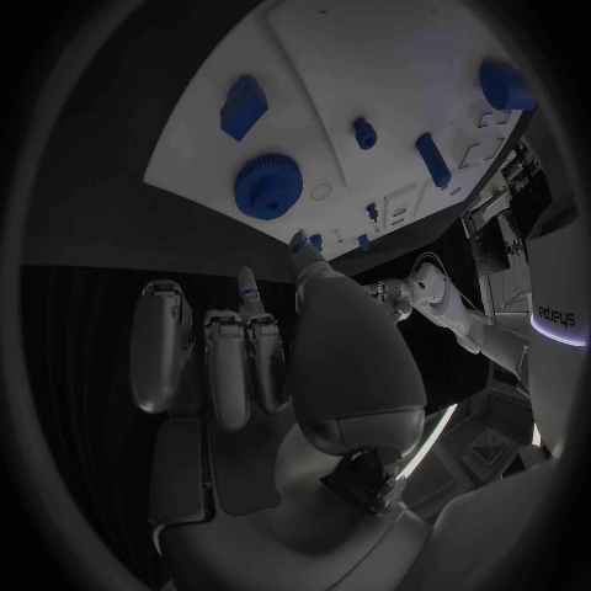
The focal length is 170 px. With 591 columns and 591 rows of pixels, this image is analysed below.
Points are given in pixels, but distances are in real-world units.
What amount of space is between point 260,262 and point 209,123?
0.790 feet

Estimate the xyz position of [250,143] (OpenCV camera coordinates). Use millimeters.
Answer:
(-29, -86, 97)

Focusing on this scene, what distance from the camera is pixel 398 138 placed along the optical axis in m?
0.095

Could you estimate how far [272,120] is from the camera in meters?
0.086

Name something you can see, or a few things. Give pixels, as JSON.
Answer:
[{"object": "short cylinder", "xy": [432, 161]}, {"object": "blue block", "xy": [243, 107]}]

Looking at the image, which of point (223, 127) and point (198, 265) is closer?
point (223, 127)

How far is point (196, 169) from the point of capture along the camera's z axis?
0.324ft

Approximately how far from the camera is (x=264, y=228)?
20.4 centimetres

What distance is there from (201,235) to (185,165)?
9.4cm

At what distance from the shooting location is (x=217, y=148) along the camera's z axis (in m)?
0.091

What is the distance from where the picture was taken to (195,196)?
0.397 ft

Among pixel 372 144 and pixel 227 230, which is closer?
pixel 372 144

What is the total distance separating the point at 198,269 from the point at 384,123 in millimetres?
285

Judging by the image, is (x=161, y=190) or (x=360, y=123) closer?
(x=360, y=123)

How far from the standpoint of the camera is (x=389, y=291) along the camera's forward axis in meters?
0.384

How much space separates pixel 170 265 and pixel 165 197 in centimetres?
12.4

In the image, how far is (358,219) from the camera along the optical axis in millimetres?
247

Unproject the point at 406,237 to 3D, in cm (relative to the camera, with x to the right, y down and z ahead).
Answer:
(33.4, -13.2, 40.0)
